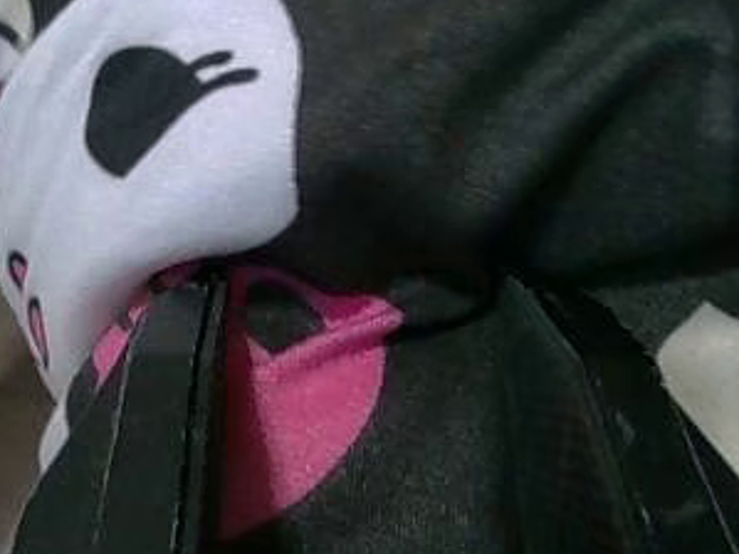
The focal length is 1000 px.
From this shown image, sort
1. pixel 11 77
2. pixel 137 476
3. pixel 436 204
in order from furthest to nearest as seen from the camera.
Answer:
pixel 11 77 > pixel 436 204 > pixel 137 476

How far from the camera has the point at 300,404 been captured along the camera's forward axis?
109mm

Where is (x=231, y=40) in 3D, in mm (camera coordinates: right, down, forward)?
(-15, -26, 109)

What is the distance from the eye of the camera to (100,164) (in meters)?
0.12

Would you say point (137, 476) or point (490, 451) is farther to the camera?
point (490, 451)

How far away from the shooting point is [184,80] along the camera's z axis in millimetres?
111

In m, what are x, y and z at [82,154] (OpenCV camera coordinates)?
(-0.036, -0.015, 0.120)

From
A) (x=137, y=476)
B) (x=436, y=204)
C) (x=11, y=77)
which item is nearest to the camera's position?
(x=137, y=476)

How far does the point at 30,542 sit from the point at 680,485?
49 millimetres

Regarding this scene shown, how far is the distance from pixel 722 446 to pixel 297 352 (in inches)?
1.69

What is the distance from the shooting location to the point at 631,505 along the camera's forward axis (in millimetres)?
80

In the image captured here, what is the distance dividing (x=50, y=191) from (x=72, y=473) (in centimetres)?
5.6

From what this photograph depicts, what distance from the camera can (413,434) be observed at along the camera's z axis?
107mm

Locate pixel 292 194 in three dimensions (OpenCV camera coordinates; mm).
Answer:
(-8, -9, 102)

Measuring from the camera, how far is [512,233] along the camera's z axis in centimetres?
10.5

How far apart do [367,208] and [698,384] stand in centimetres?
3.6

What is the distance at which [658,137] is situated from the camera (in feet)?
0.32

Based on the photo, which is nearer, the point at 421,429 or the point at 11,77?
the point at 421,429

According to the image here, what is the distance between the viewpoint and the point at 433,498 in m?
0.10

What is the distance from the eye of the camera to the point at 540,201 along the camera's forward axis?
0.338 ft
